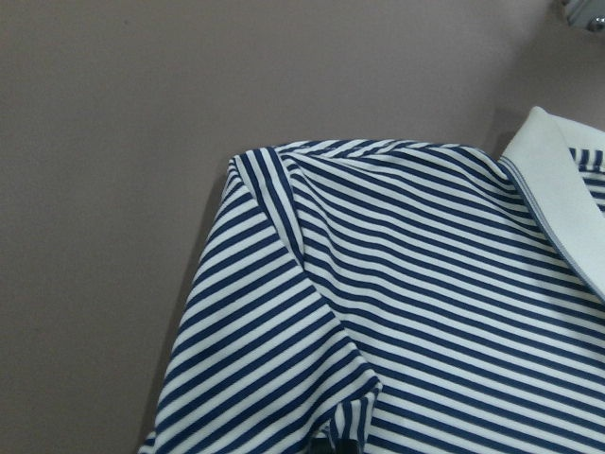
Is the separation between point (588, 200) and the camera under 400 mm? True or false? True
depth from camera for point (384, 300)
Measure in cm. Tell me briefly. From the lens, point (384, 300) is about 18.3 cm away.
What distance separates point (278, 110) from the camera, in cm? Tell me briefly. Seen from the camera, point (278, 110) lies at a depth of 21.9 cm.
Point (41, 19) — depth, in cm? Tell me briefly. The camera is separated from point (41, 19) by 21.8 cm.
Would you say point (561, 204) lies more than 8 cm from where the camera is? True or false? True
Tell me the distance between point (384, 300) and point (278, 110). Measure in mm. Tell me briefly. Between point (384, 300) and point (278, 110), the distance is 106 mm.
